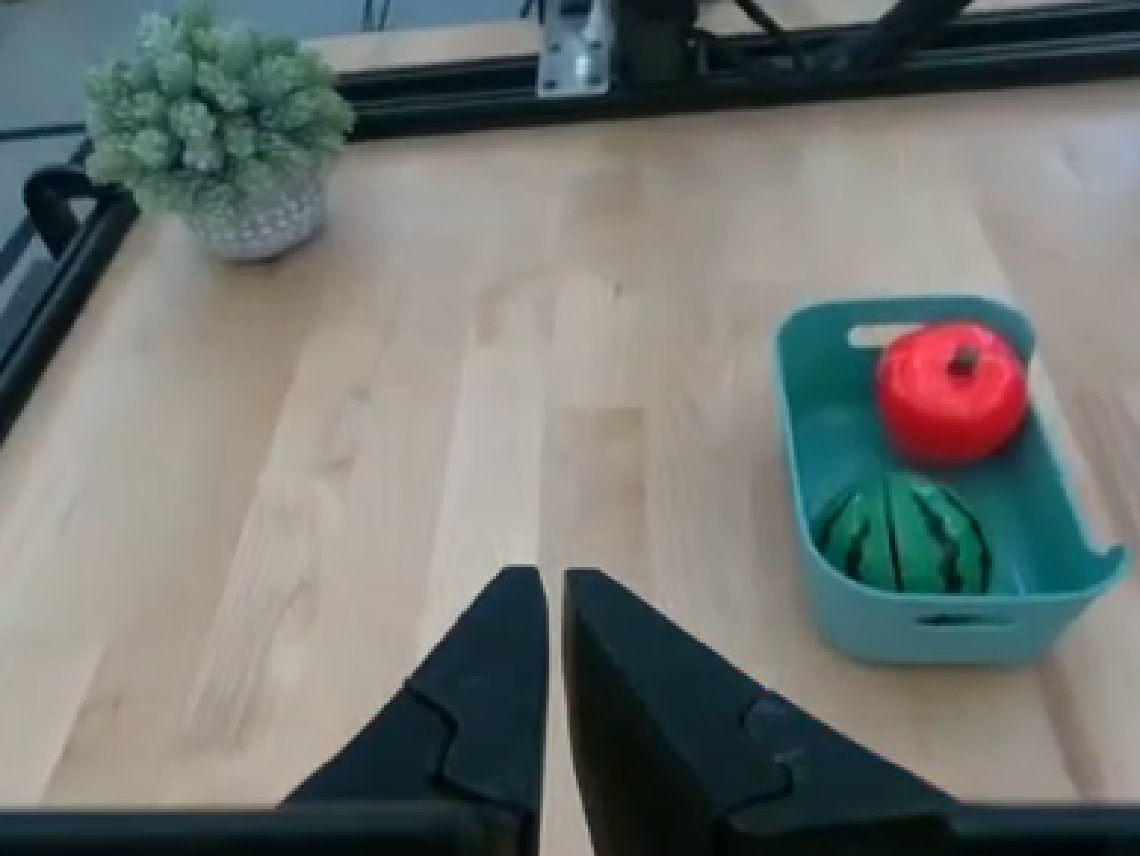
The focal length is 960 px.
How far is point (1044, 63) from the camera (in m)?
0.61
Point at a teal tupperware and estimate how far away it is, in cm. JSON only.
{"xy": [887, 630], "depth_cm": 33.0}
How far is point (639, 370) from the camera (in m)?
0.49
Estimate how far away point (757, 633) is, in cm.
37.6
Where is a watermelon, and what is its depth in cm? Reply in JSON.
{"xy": [899, 535], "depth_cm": 33.0}
